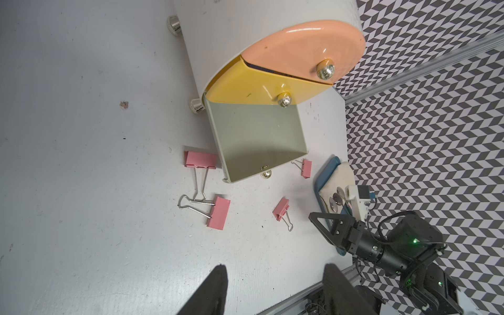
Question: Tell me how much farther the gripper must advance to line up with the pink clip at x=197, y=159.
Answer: Approx. 21.5 centimeters

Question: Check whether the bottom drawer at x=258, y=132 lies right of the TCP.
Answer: No

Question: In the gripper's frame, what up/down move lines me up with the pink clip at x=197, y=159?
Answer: Down by 3.6 centimeters

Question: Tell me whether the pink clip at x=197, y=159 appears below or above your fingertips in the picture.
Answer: Above

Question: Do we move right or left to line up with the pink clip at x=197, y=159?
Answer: Left

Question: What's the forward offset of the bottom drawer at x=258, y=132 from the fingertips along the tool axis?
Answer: Approx. 29.7 centimeters

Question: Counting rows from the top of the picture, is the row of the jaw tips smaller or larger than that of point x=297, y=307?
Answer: Smaller

